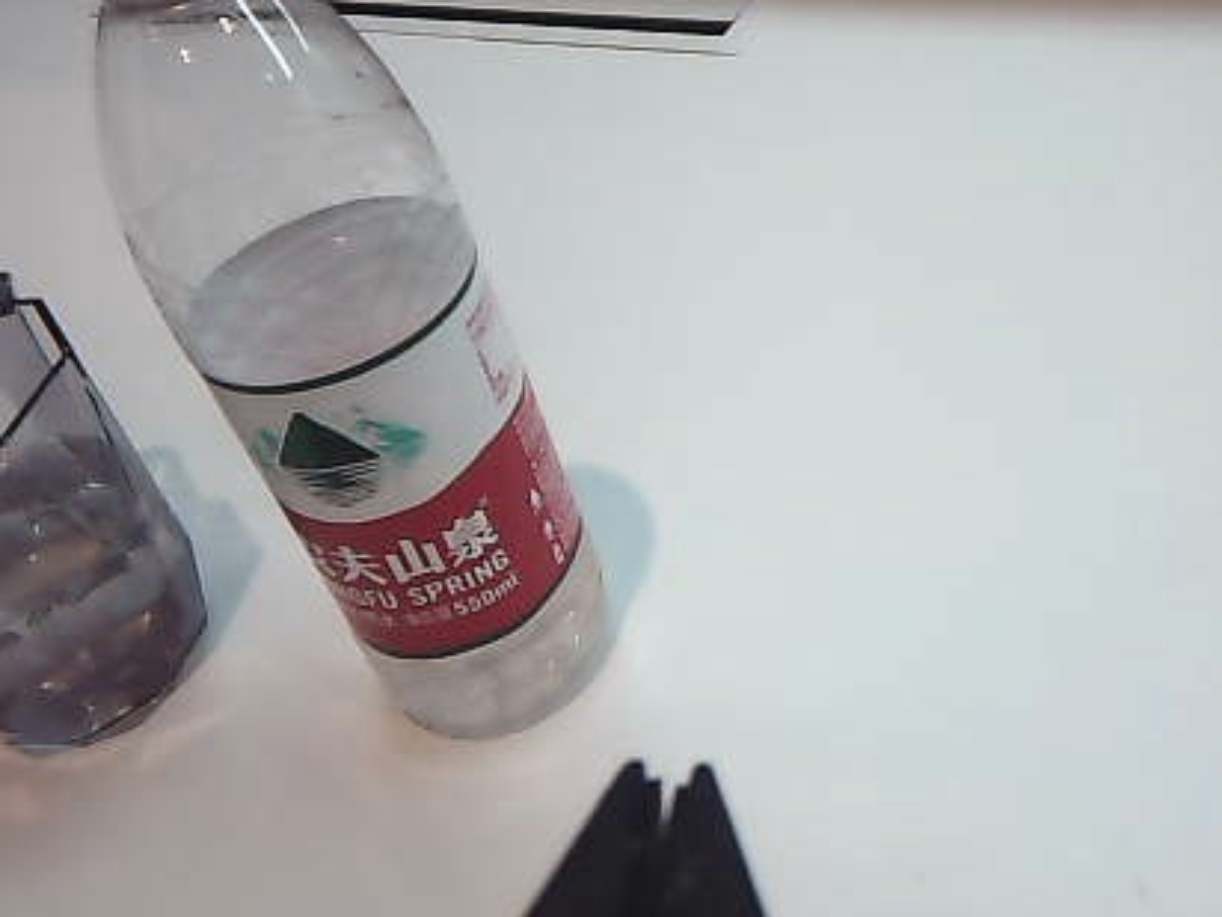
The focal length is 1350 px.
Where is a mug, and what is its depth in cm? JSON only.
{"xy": [13, 541], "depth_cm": 32.4}
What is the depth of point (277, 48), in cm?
24.7
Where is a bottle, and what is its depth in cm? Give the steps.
Position in the image: (354, 336)
Opposite edges: (182, 343), (457, 205)
Apparent span = sqrt((457 - 182)^2 + (343 - 205)^2) = 308 px
Physical span: about 5.9 cm
Distance = focal length * physical span / apparent span = 1350 * 5.9 / 308 = 25.9 cm
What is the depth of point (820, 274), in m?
0.475
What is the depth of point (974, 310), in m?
0.448
